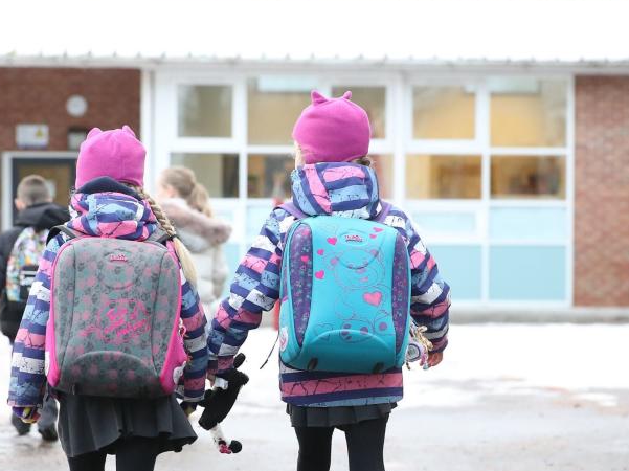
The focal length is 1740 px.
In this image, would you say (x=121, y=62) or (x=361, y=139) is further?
(x=121, y=62)

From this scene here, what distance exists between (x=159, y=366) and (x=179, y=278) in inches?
12.2

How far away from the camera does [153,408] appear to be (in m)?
5.69

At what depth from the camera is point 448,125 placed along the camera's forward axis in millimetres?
25033

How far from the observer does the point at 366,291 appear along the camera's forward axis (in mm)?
5540

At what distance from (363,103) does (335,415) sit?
19.6 m

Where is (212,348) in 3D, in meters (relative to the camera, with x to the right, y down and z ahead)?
(-0.34, 0.37, 5.77)

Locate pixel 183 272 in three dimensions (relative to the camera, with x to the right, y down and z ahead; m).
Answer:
(-0.44, 0.13, 5.92)

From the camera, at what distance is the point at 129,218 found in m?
5.71

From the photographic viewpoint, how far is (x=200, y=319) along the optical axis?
18.8 feet

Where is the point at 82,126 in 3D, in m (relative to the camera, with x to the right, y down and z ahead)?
(-3.71, -1.74, 27.92)

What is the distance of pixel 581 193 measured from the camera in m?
25.0

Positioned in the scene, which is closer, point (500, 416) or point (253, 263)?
point (253, 263)

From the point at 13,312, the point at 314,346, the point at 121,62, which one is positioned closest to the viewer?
the point at 314,346

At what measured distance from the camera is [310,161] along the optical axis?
19.1 feet

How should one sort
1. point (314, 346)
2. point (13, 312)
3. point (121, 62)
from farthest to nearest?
point (121, 62) > point (13, 312) > point (314, 346)

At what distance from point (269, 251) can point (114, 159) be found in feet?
2.07

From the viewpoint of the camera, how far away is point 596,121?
25049 mm

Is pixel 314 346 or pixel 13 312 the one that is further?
pixel 13 312

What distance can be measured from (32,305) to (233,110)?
19268 millimetres

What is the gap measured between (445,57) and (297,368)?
18.9m

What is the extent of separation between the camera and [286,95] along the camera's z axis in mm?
25002

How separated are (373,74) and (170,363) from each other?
19600mm
